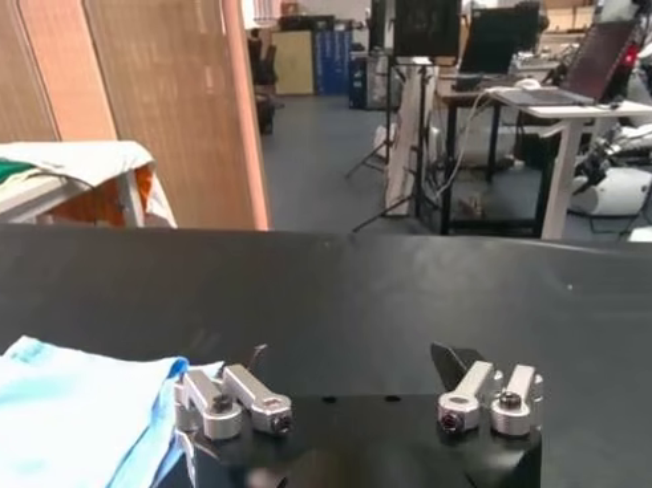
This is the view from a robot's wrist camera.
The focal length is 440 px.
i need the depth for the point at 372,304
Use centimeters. 44.7 cm
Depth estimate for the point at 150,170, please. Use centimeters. 128.1 cm
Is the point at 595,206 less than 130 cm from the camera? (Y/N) N
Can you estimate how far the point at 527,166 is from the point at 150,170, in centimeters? 311.5 cm
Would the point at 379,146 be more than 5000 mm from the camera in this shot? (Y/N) N
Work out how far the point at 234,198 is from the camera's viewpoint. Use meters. 2.080 m
